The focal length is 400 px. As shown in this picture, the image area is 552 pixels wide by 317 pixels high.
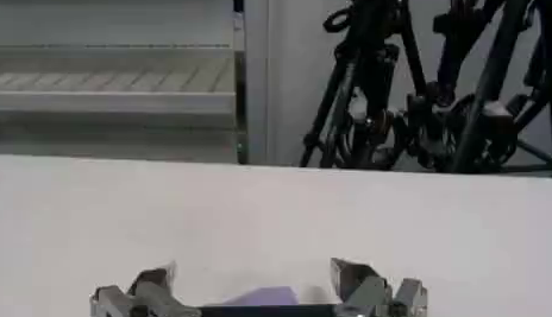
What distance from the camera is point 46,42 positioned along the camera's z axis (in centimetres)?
108.4

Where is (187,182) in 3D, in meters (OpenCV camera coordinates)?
(-0.078, 0.021, 0.339)

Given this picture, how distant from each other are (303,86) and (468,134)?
0.507m

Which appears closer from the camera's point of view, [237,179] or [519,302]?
[519,302]

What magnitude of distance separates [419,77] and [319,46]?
0.363m

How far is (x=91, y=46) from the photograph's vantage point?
42.53 inches

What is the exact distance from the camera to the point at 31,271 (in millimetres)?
239

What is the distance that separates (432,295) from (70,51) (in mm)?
1095

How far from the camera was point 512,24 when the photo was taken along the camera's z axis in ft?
2.598

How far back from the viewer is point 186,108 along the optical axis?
739mm

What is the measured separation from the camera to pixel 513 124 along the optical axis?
92.1 cm

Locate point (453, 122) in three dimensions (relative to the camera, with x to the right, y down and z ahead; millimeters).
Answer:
(375, -74, 872)

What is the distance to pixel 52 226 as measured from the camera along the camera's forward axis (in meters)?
0.282

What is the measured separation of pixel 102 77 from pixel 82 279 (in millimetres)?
721

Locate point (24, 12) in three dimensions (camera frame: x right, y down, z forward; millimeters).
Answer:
(-687, -399, 1049)

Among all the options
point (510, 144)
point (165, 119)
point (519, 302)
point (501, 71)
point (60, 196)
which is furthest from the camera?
point (165, 119)

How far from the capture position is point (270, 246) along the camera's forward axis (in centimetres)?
26.6

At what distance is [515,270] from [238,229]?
0.592ft

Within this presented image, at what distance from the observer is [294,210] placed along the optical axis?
30.5cm

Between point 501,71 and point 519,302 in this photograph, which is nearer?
point 519,302

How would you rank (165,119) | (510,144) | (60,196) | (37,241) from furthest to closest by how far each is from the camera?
(165,119), (510,144), (60,196), (37,241)

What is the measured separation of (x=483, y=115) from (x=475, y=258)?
73.3cm

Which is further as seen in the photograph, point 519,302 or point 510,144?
point 510,144
